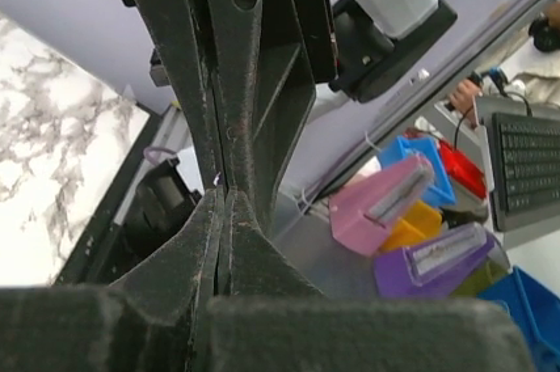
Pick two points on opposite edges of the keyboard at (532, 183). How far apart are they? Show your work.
Actual size: about 14.5 cm
Endpoints: (529, 117), (534, 221)
Size in the image = sqrt((534 - 529)^2 + (221 - 117)^2) = 104 px
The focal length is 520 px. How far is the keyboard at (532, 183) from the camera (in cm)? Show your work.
Distance from the camera = focal length * actual size / size in the image = 520 * 14.5 / 104 = 72.5 cm
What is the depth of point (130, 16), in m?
0.809
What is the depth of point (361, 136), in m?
0.867
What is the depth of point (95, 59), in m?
0.862
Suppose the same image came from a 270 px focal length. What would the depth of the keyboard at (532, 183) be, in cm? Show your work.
Distance from the camera = focal length * actual size / size in the image = 270 * 14.5 / 104 = 37.6 cm
